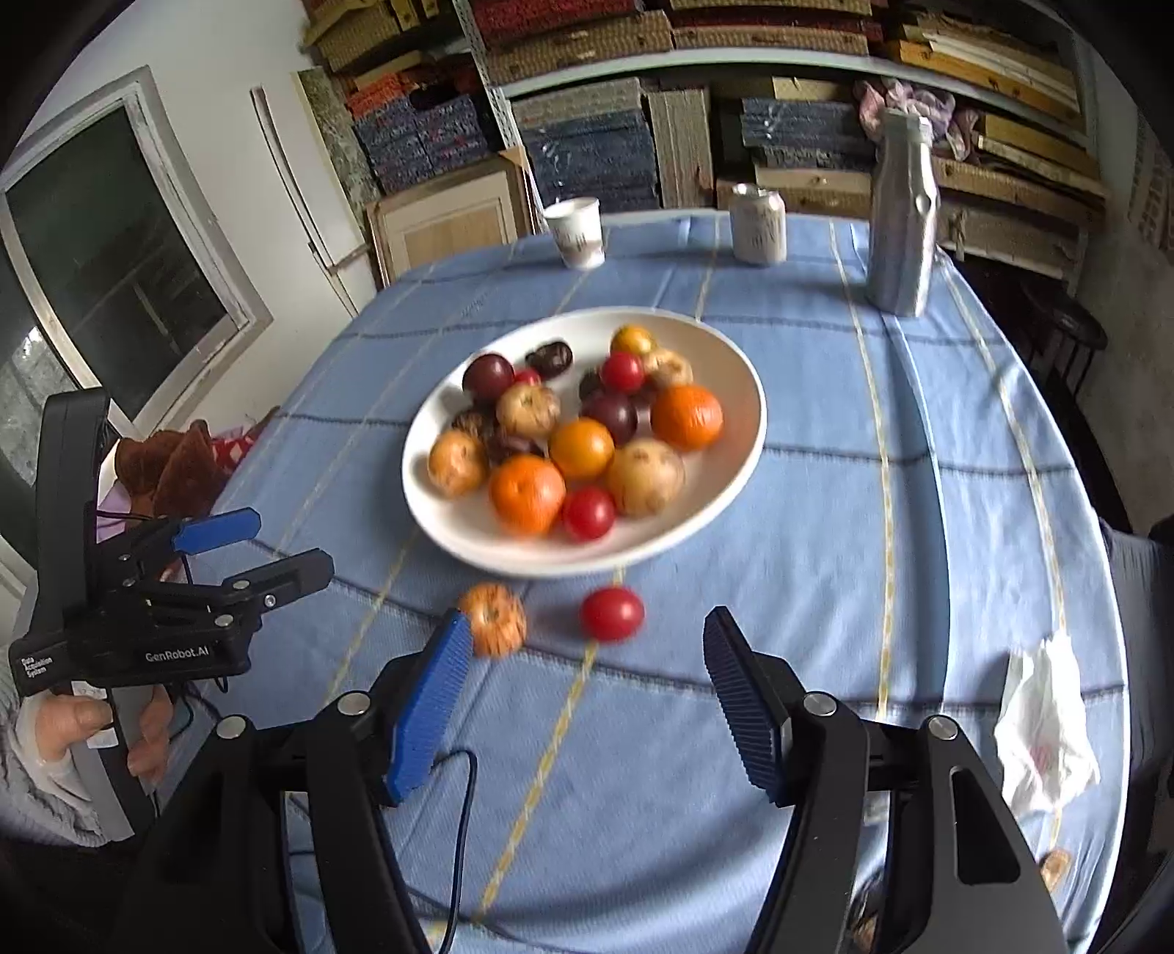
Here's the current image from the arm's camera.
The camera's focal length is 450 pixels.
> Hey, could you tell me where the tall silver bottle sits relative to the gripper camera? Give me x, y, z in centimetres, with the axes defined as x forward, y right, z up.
(28.1, 28.7, 25.5)
